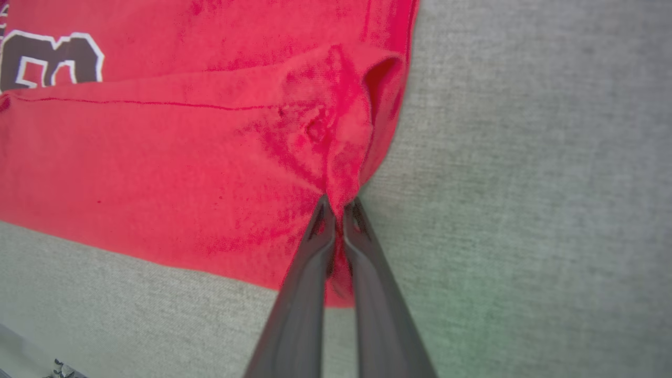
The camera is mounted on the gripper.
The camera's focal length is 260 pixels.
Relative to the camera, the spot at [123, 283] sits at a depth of 13.0 cm.
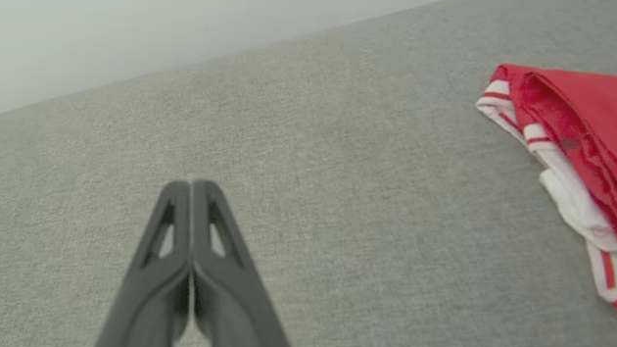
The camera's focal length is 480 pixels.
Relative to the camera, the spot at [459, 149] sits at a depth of 30.4 cm.
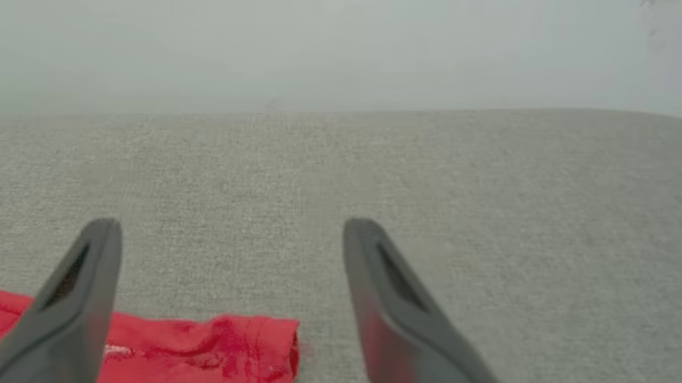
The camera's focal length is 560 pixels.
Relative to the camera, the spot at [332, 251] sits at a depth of 27.3 cm.
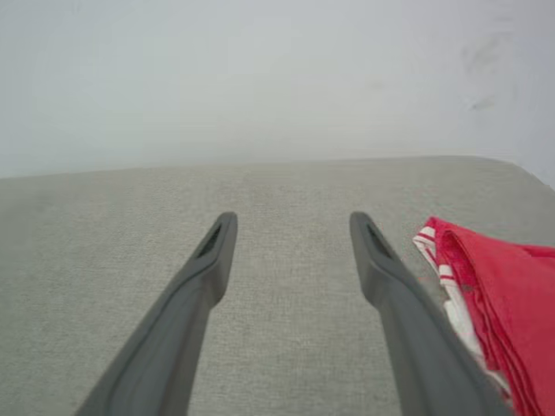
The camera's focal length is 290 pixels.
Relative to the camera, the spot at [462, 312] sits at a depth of 19.6 cm.
